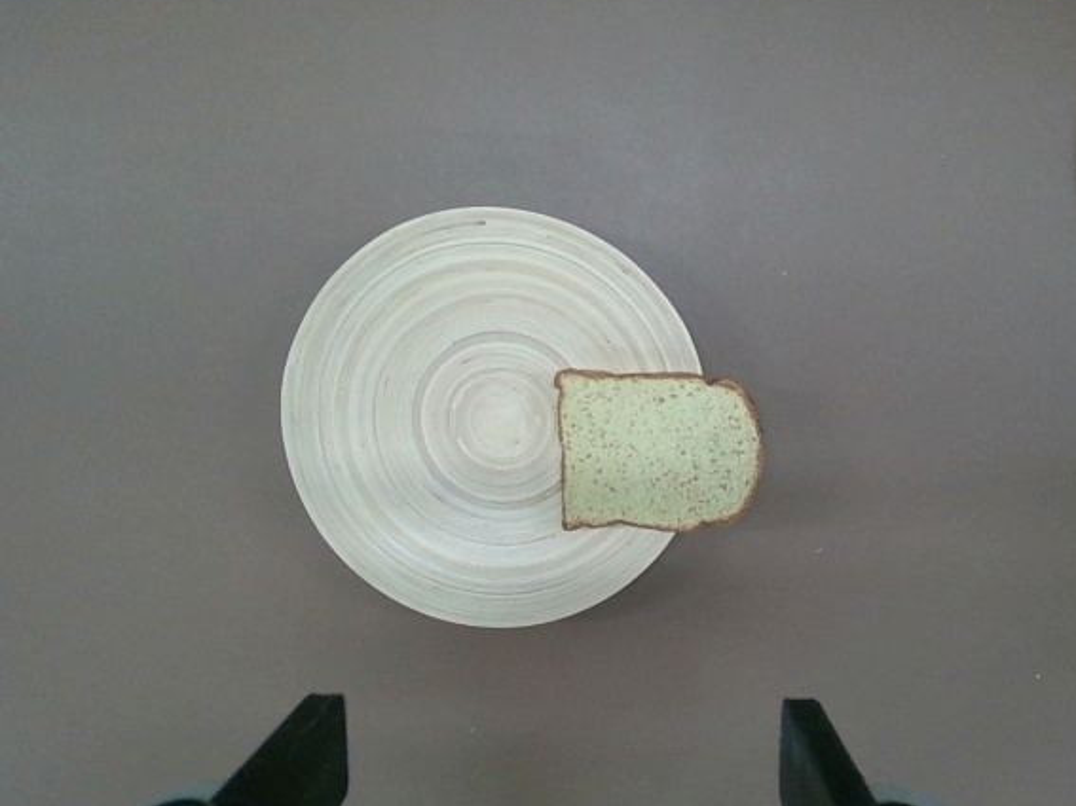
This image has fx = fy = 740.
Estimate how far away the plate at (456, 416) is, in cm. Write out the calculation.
Actual size: about 30.2 cm
Edge pixels: (449, 620), (519, 211)
Apparent size = sqrt((519 - 449)^2 + (620 - 211)^2) = 415 px
Depth = focal length * actual size / apparent size = 740 * 30.2 / 415 = 53.9 cm
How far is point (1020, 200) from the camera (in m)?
0.53
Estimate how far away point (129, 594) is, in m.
0.57
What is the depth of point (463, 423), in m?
0.55
